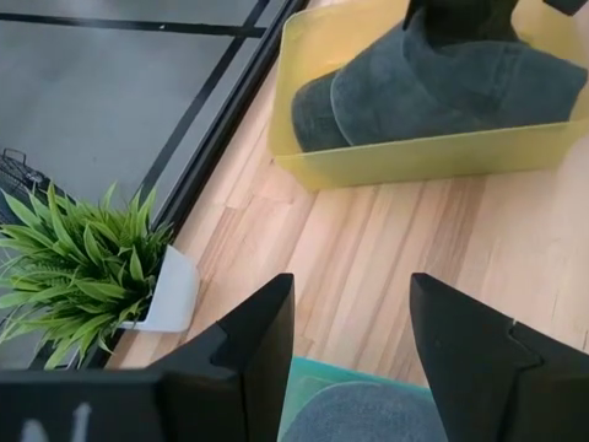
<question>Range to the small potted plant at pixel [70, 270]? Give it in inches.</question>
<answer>10.6in</answer>
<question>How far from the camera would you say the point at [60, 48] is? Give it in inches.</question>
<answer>92.6in</answer>
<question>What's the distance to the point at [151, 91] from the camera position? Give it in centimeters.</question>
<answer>191.7cm</answer>
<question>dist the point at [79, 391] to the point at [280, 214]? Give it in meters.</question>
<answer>0.361m</answer>
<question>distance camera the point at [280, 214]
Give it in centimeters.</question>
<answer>39.6cm</answer>
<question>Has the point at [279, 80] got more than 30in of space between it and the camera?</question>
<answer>No</answer>
